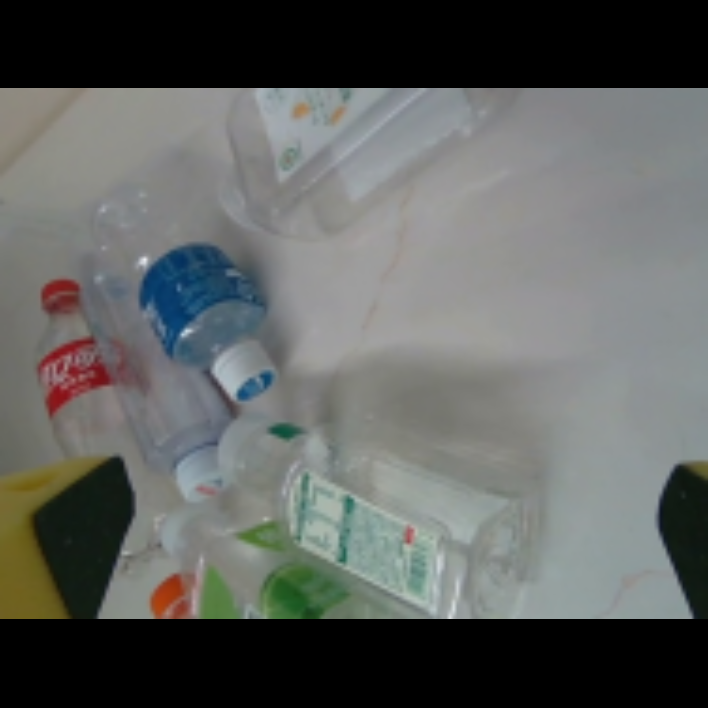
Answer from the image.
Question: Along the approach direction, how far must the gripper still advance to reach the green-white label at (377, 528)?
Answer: 7.2 cm

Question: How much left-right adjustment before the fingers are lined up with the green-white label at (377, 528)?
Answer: Left 0.5 cm

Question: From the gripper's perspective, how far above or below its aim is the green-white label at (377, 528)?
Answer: Down 9.7 cm

